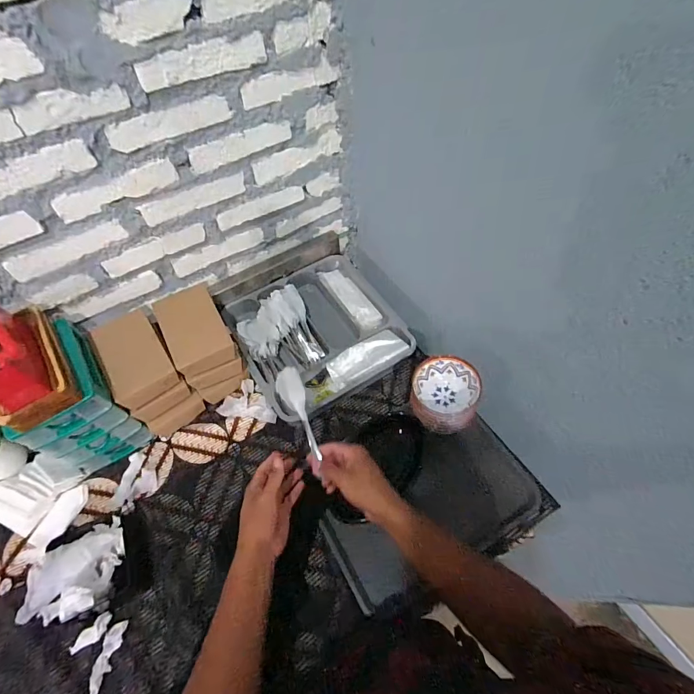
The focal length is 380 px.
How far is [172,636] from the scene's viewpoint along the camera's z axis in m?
0.598

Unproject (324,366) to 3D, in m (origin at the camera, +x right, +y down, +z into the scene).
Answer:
(-0.048, 0.046, 0.812)

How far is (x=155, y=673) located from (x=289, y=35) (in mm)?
1020

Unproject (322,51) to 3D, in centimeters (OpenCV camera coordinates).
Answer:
(-4.1, -49.9, 66.4)

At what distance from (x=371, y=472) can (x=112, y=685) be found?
1.669 ft

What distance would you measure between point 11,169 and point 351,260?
67.1cm

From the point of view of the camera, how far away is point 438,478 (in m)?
0.667

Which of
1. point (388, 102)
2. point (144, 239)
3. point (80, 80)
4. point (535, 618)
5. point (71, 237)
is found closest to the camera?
point (535, 618)

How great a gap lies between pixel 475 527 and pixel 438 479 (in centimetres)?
9.6

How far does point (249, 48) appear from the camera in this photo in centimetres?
60.7

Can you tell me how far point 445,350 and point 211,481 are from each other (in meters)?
0.599

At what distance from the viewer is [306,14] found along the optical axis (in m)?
0.613

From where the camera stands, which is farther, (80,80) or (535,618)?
(80,80)

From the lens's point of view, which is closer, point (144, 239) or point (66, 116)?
point (66, 116)

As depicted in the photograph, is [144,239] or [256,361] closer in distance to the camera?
[144,239]

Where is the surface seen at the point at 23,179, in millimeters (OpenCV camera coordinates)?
(-468, -240, 567)

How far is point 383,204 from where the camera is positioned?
928 millimetres

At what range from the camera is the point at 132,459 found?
74.7 cm

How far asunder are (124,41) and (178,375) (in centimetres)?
50.3

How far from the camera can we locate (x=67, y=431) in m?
0.629

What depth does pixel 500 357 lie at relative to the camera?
0.781 meters

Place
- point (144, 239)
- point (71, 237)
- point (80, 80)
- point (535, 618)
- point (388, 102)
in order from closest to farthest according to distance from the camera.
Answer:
point (535, 618) < point (80, 80) < point (71, 237) < point (144, 239) < point (388, 102)

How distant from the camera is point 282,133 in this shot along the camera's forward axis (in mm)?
725
